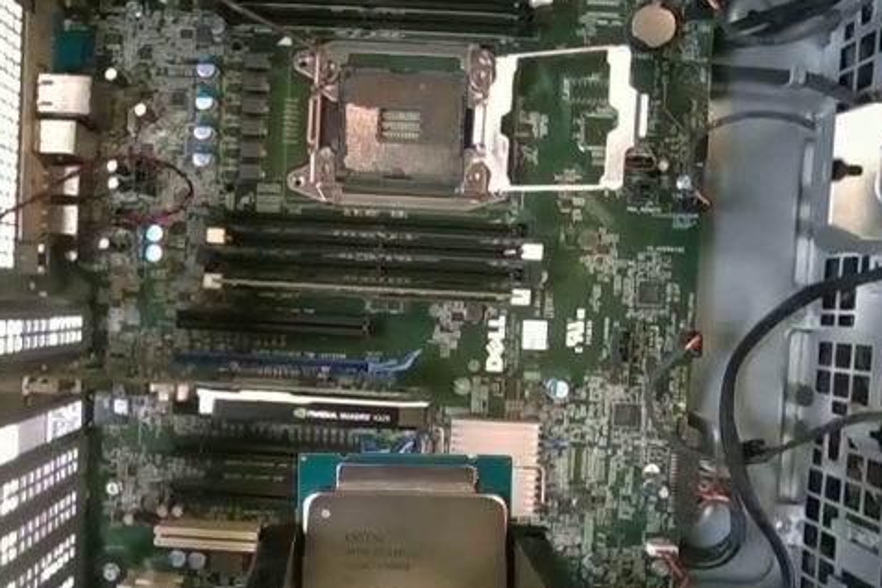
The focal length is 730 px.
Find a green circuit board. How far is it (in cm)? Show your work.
Position in the image: (520, 296)
Edge pixels: (83, 255), (695, 271)
Span in the image = sqrt((695 - 83)^2 + (271 - 255)^2) = 612 px
Physical span ≈ 29.0 cm
Depth = focal length * physical span / span in the image = 730 * 29.0 / 612 = 34.6 cm
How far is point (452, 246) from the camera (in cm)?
34.3
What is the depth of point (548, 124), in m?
0.34
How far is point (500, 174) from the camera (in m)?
0.33
